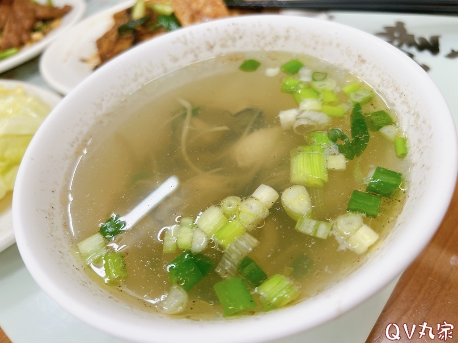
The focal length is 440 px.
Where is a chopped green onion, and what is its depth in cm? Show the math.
Location: (358, 130)
Edge pixels: (357, 102), (360, 154)
Apparent size = √((360 − 357)² + (154 − 102)²) = 52 px
Physical size ≈ 1.7 cm
Depth = focal length × physical size / apparent size = 440 × 1.7 / 52 = 14.4 cm
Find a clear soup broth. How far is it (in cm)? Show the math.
Location: (235, 162)
Edge pixels: (72, 232), (404, 139)
Apparent size = √((404 − 72)² + (232 − 139)²) = 345 px
Physical size ≈ 10.9 cm
Depth = focal length × physical size / apparent size = 440 × 10.9 / 345 = 13.9 cm
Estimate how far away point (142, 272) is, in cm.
12.4
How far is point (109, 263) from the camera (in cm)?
12.5
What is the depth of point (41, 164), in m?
0.132
